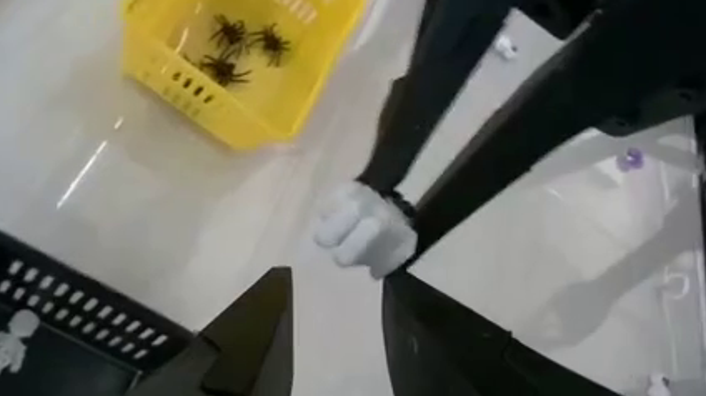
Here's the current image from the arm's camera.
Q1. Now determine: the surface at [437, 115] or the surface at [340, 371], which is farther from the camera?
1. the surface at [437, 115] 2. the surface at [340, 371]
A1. 2

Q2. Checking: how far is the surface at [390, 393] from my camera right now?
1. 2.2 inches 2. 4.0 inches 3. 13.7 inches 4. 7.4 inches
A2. 3

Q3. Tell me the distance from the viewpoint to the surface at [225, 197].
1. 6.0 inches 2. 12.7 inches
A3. 2

